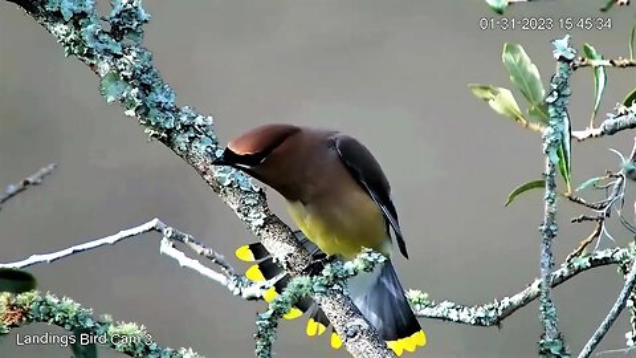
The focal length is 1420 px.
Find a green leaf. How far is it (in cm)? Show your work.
Location: (596, 78)
Endpoints: (591, 45), (591, 126)
Size in pixels = 126 - 45 = 81 px
Physical size ~ 4.2 cm
Depth = focal length * physical size / size in pixels = 1420 * 4.2 / 81 = 73.6 cm
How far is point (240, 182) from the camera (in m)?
0.69
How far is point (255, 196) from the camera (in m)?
0.69
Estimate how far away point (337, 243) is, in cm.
81.7
